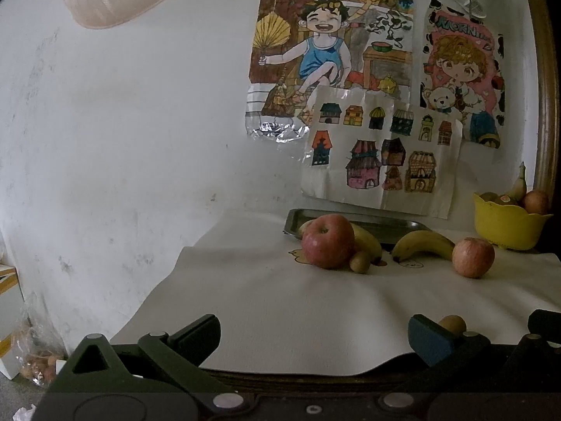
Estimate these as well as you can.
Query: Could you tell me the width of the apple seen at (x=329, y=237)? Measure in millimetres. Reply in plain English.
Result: To grasp the apple seen at (x=329, y=237), the gripper must open about 66 millimetres.
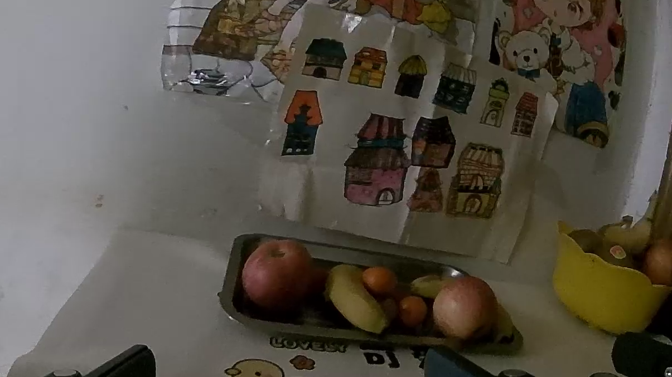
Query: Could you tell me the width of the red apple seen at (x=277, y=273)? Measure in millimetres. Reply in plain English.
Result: To grasp the red apple seen at (x=277, y=273), the gripper must open about 64 millimetres.
